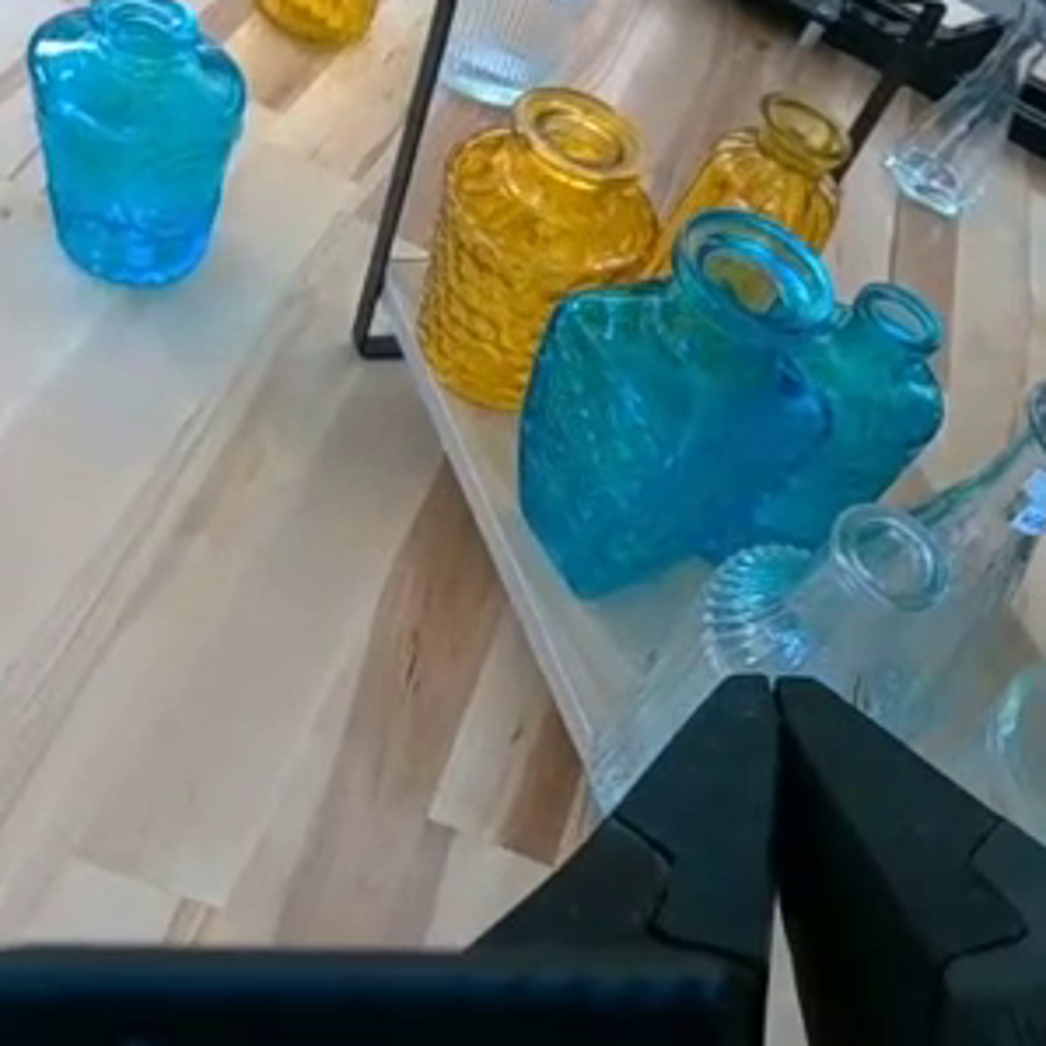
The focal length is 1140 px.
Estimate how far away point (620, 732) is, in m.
0.344
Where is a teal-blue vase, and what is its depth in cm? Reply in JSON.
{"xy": [138, 85], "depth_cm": 37.5}
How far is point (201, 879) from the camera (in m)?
0.325
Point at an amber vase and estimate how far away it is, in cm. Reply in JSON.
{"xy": [543, 218], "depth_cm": 35.2}
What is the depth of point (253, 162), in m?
0.498
